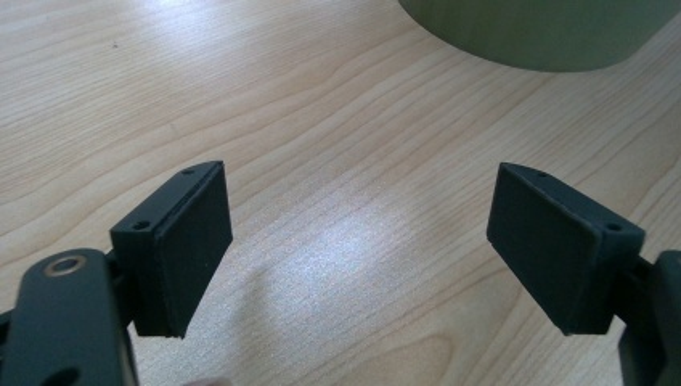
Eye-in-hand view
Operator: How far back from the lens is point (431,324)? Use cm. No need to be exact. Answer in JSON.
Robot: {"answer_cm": 12}
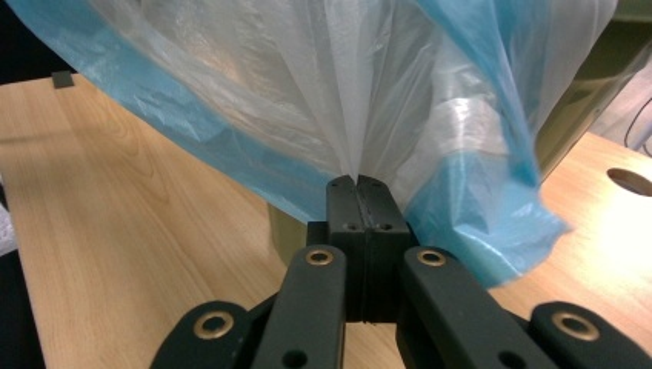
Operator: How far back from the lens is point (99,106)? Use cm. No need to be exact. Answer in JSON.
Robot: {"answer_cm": 38}
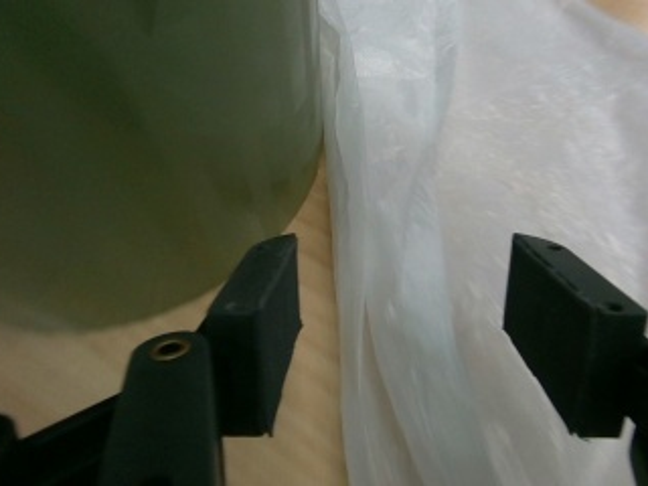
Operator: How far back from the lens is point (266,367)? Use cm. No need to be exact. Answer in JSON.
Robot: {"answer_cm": 7}
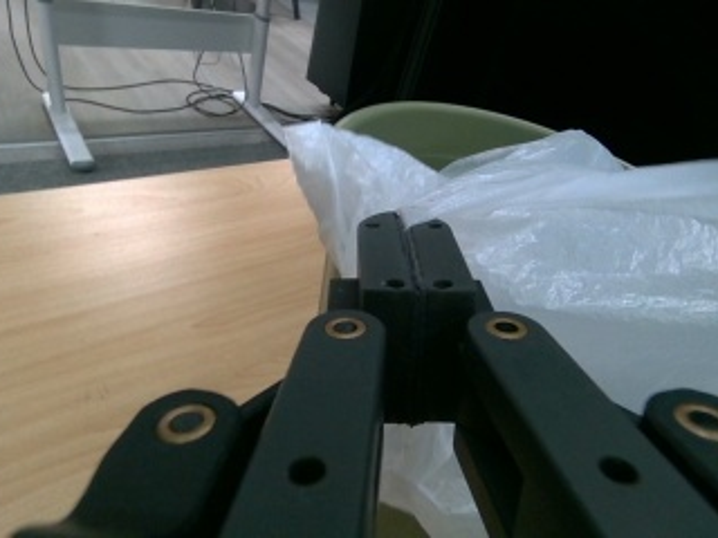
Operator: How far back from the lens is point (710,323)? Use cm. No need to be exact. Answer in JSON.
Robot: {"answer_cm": 13}
